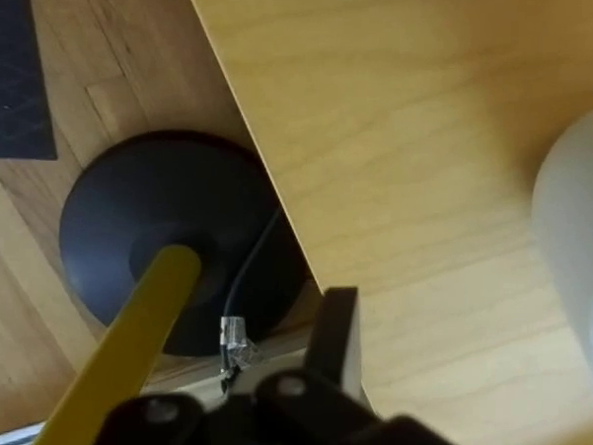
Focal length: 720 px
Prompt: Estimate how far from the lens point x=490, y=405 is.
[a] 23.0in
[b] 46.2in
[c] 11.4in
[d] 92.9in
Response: [c]

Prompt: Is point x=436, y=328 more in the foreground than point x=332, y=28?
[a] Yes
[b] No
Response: [b]

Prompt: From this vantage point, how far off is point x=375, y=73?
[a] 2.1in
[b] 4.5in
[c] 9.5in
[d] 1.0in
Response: [c]

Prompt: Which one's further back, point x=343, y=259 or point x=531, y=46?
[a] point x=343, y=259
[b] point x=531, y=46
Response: [a]

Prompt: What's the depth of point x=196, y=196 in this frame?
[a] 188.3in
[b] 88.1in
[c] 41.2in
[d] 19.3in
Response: [c]

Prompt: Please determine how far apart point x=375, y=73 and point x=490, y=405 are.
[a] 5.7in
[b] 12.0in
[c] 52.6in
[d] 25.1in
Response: [a]

